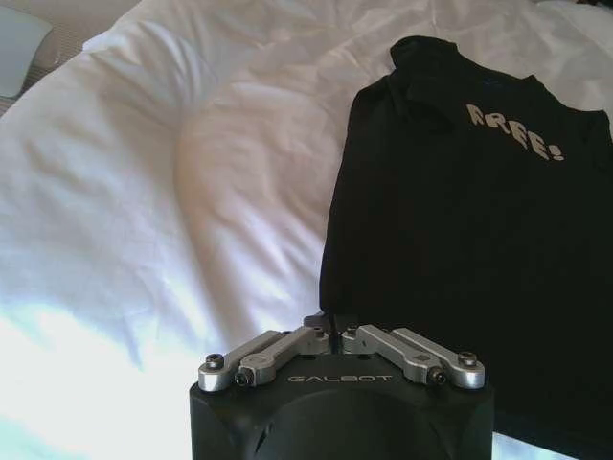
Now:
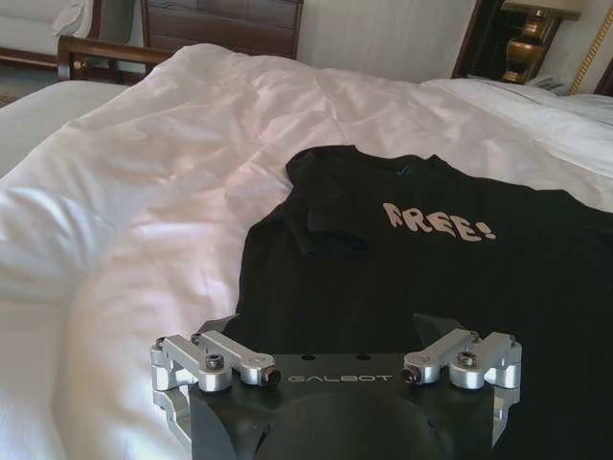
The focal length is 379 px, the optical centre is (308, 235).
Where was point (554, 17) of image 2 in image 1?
out of view
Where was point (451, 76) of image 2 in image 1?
[577, 1]
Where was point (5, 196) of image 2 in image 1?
[137, 27]
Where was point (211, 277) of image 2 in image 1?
[296, 139]
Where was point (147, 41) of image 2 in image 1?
out of view
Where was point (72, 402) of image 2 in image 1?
[183, 202]
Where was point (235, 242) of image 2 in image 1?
[321, 116]
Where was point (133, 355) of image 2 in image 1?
[229, 181]
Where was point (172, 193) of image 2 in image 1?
[269, 59]
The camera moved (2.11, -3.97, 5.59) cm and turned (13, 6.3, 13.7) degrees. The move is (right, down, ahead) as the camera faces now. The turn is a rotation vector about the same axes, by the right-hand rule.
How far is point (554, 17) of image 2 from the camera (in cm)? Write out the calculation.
Same point in image 1: out of view, so can't triangulate
Estimated depth: about 224.3 cm
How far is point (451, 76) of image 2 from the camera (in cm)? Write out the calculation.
Same point in image 1: (577, 1)
Lens distortion: small
Corrected for the turn = (577, 1) rotated by (-13, -6.3, -13.7) degrees = (452, 74)
Disparity in y = 74 - 76 = -2 px, too small to triangulate
Estimated depth: about 357.6 cm
